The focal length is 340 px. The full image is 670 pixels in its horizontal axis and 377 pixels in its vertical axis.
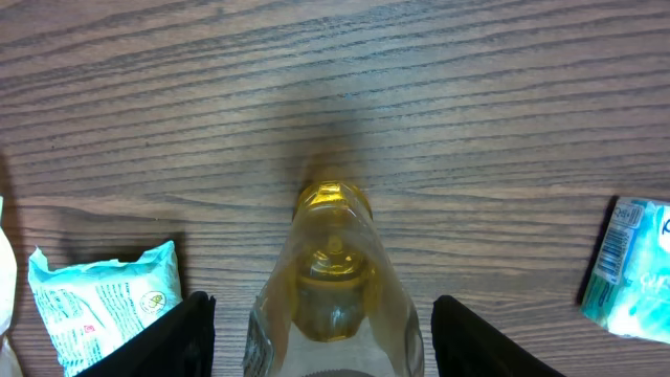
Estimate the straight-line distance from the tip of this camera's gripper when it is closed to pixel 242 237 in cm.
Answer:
12.2

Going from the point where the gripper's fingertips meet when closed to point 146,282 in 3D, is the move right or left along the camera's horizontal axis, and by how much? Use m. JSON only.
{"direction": "left", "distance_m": 0.098}

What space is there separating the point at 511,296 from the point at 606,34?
0.521 feet

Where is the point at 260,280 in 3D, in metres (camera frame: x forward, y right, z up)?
(0.209, -0.044, -0.058)

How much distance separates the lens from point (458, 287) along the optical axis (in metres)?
0.21

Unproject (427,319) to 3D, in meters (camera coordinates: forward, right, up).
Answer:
(0.213, 0.060, -0.084)

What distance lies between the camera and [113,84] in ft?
0.62

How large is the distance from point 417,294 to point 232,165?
0.14 metres

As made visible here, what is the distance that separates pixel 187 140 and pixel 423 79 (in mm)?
138

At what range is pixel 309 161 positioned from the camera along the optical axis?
0.643ft

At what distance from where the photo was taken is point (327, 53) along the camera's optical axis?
186 mm

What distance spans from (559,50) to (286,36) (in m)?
0.15

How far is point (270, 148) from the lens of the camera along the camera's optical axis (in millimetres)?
195

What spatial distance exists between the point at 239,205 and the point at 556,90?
0.19 meters

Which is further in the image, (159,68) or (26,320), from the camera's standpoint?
(26,320)

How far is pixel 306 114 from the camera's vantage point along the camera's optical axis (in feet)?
0.63

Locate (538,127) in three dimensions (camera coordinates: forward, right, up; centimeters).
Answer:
(19.2, 11.8, 3.4)

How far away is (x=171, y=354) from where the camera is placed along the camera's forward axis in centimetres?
7.1

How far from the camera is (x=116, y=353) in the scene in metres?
0.06

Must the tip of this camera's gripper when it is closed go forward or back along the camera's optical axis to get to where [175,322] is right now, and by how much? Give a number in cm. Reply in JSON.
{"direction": "back", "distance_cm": 2.1}

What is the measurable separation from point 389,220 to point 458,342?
12.5cm

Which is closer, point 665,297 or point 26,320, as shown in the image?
point 665,297

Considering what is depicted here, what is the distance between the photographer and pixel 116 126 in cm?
19.3

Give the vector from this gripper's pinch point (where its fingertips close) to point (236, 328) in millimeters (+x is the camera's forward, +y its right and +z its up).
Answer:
(120, -61, -55)

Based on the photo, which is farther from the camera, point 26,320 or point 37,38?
point 26,320
